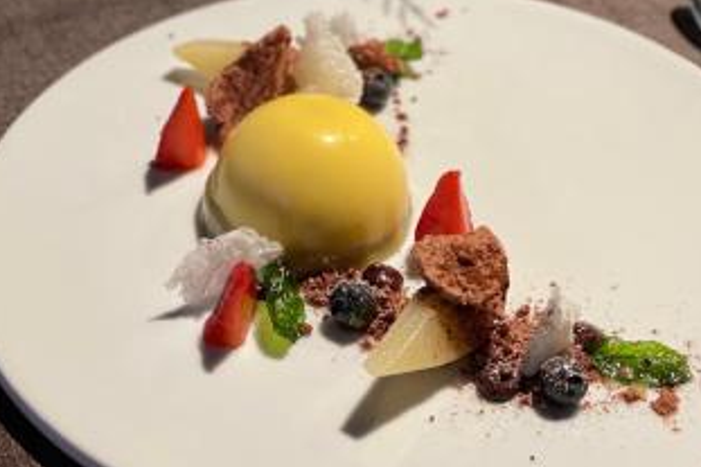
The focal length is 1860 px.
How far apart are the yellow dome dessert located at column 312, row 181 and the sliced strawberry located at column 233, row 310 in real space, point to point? Around 65 mm
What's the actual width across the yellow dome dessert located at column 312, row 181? Around 67 mm
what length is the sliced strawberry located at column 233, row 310 Around 28 mm
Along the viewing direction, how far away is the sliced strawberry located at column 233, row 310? Around 583 mm
